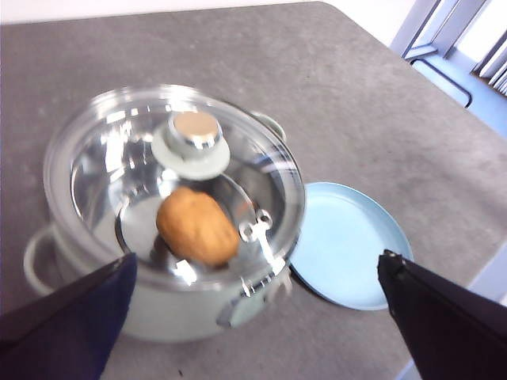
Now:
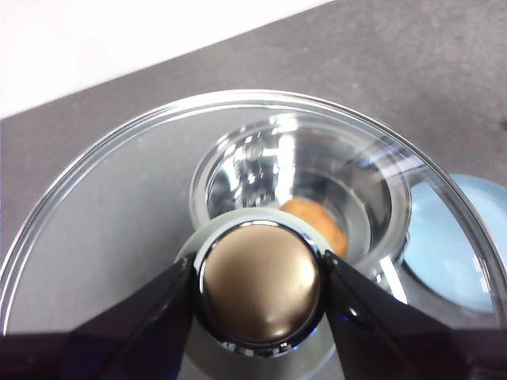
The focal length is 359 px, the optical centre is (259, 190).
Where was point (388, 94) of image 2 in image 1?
[271, 104]
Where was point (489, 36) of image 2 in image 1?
[353, 69]
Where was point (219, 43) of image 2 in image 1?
[93, 19]
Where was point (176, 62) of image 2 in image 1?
[36, 28]
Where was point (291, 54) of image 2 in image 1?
[176, 47]
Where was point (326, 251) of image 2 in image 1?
moved
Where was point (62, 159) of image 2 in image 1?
out of view
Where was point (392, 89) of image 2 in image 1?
[274, 99]
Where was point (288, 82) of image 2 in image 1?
[173, 74]
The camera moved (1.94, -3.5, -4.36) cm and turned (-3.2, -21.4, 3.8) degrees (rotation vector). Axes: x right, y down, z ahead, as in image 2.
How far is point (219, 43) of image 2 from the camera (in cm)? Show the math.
In image 1: (93, 19)
Lens distortion: small
With the camera's turn undone = (93, 19) rotated by (3.2, 21.4, -3.8) degrees = (225, 18)
Parallax in y = 18 - 43 = -25 px
Pixels from centre = 18 - 190 = -172 px
Depth = (focal length * move down - pixels from centre * move ahead) / parallax = (359 * (-3.5) - (-172) * (-4.36)) / (-25) = (-1256.5 - 749.92) / (-25) = -2006.42 / (-25) = 80.3 cm
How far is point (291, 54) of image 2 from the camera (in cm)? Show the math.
In image 1: (176, 47)
Lens distortion: small
With the camera's turn undone = (176, 47) rotated by (3.2, 21.4, -3.8) degrees = (301, 28)
Parallax in y = 28 - 54 = -26 px
Pixels from centre = 28 - 190 = -162 px
Depth = (focal length * move down - pixels from centre * move ahead) / parallax = (359 * (-3.5) - (-162) * (-4.36)) / (-26) = (-1256.5 - 706.32) / (-26) = -1962.82 / (-26) = 75.5 cm
